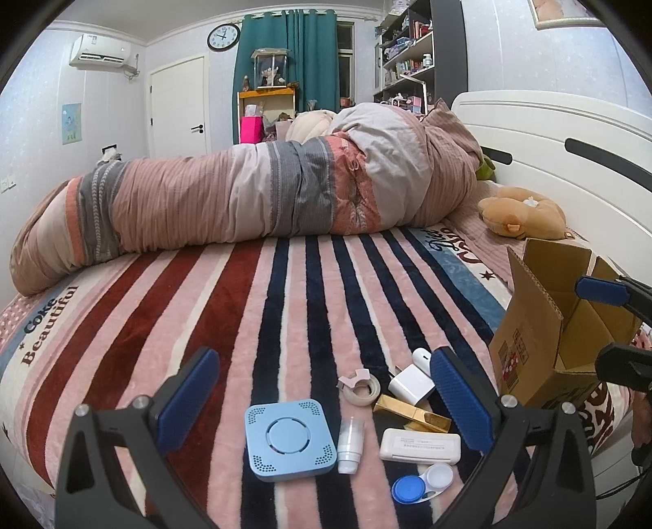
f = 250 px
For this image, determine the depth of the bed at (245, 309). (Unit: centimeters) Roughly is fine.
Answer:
40 centimeters
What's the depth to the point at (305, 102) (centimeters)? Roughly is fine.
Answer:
234 centimeters
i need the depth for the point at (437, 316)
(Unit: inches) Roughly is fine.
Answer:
15 inches
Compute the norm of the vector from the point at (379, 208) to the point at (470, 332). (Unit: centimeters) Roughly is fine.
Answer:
38 centimeters
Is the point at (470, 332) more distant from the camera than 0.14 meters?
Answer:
yes
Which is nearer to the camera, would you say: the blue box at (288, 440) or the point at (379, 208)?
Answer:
the blue box at (288, 440)
